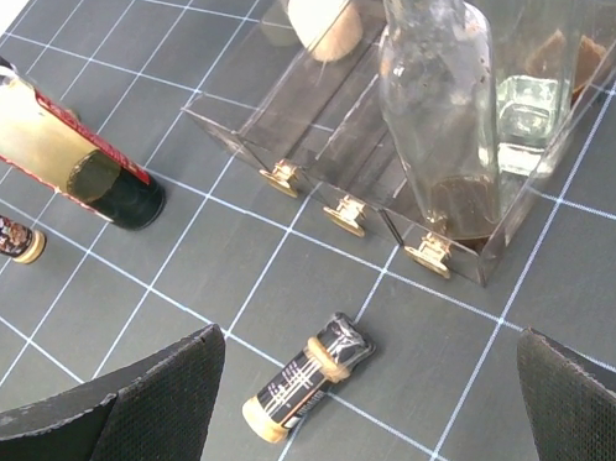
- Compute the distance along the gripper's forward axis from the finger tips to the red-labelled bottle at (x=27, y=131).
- 0.248 meters
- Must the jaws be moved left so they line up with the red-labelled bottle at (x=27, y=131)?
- Yes
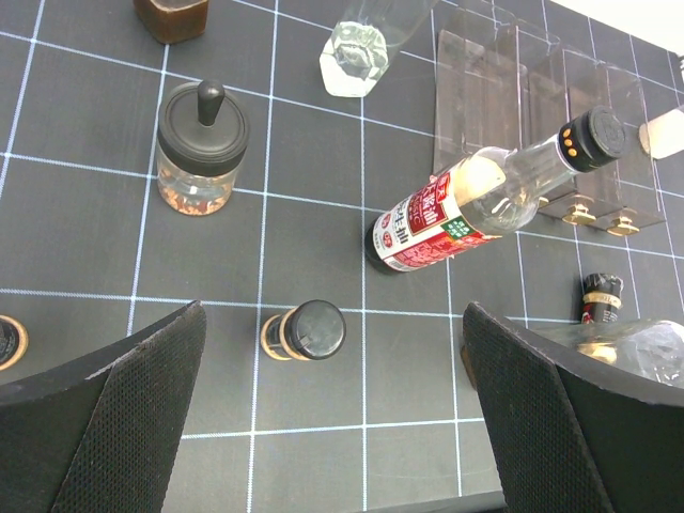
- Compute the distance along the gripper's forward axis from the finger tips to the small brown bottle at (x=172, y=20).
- 0.324 meters
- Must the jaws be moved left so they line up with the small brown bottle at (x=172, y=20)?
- Yes
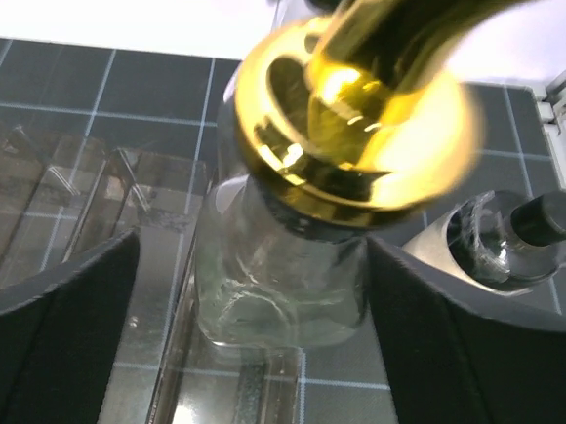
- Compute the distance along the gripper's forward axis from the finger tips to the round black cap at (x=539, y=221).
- 0.031 meters
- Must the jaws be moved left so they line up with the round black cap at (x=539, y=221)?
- No
